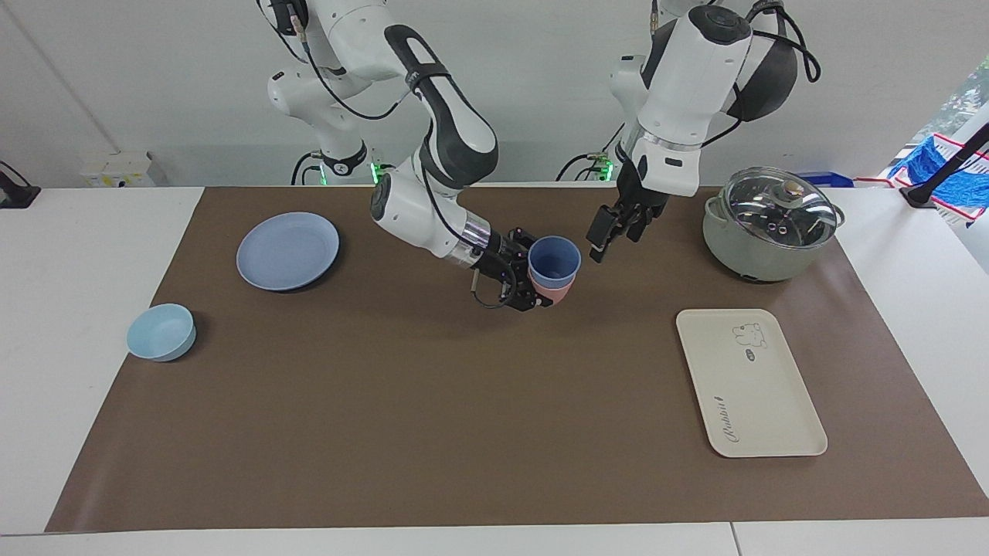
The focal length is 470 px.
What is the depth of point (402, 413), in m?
0.892
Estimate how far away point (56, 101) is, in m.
1.656
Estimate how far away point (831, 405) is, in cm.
91.6
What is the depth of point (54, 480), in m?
0.808
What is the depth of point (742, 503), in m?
0.807
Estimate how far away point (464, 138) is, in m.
0.658
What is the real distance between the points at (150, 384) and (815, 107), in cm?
228.5
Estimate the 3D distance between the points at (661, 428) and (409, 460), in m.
0.464
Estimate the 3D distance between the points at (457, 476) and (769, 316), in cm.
73.4
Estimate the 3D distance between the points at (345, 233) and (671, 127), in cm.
81.3
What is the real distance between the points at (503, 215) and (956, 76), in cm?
186.1
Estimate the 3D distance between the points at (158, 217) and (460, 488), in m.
0.986
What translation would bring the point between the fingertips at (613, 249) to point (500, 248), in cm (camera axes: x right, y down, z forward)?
-17.7, -0.2, 1.4
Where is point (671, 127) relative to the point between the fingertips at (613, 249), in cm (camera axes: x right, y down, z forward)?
2.1, -13.1, -18.8
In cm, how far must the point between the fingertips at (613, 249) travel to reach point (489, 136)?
25.8
